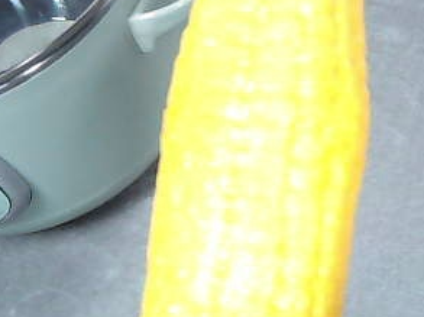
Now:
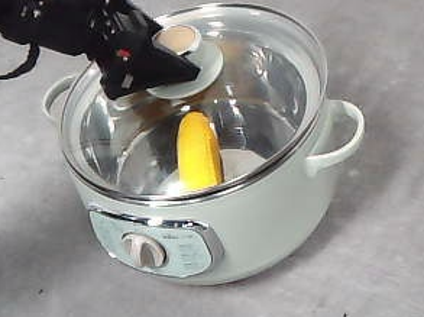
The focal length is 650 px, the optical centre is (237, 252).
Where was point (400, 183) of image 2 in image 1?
hidden
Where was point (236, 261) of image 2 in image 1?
[54, 196]
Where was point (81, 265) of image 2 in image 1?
out of view
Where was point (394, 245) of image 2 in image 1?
hidden
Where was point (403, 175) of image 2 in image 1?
hidden
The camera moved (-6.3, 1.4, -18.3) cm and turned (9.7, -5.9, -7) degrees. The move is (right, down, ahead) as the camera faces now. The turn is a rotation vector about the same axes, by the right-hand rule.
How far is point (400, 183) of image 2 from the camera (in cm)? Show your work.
In image 1: hidden, so can't triangulate
Depth by eye ≈ 64.4 cm
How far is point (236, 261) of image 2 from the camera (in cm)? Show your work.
In image 1: (54, 196)
Lens distortion: small
Corrected for the turn = (54, 196) rotated by (-9.7, 5.9, 7) degrees = (126, 289)
Disparity in x = 126 - 236 = -110 px
Pixels from centre = 126 - 237 = -111 px
Depth = (focal length * move right - pixels from centre * move ahead) / disparity = (650 * (-6.3) - (-111) * (-18.3)) / (-110) = (-4095 - 2031.3) / (-110) = -6126.3 / (-110) = 55.7 cm
